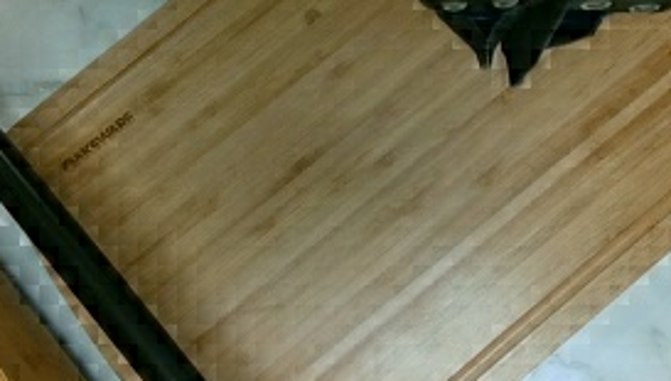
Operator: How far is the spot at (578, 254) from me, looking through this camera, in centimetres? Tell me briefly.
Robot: From the lens, the spot at (578, 254) is about 42.7 centimeters away.
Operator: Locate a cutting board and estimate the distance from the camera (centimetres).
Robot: (411, 217), 43.5 centimeters
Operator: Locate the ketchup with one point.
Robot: This photo doesn't show any ketchup.
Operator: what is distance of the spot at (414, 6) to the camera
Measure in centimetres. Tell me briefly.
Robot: The spot at (414, 6) lies at roughly 45.7 centimeters from the camera.
